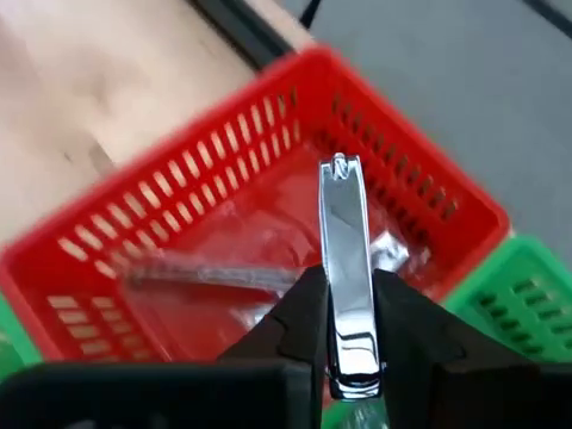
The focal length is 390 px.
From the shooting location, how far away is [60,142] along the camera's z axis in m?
0.219

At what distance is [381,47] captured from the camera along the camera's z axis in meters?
1.329

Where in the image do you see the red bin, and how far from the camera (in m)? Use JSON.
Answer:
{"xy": [431, 197], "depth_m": 0.163}

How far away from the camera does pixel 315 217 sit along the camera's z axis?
0.198 m

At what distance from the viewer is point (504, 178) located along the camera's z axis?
115.1cm

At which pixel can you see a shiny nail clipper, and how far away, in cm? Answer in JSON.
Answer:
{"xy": [344, 280], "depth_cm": 9.5}

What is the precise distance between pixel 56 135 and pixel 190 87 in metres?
0.077

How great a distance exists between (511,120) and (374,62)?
1.624 ft

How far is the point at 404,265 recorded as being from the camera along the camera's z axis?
176 mm

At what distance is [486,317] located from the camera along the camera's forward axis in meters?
0.174

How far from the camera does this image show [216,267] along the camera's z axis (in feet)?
0.592

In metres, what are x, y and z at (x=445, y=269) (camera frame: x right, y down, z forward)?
(0.068, 0.024, 0.162)

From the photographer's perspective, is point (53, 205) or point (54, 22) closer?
point (53, 205)

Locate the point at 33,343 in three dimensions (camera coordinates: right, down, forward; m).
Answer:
(-0.079, 0.041, 0.128)

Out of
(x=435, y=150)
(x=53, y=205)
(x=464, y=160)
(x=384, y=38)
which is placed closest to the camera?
(x=435, y=150)

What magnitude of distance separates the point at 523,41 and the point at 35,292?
5.512 ft

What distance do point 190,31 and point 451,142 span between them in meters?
1.117

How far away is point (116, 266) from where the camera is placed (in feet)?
0.573

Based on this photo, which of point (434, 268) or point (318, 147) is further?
point (318, 147)
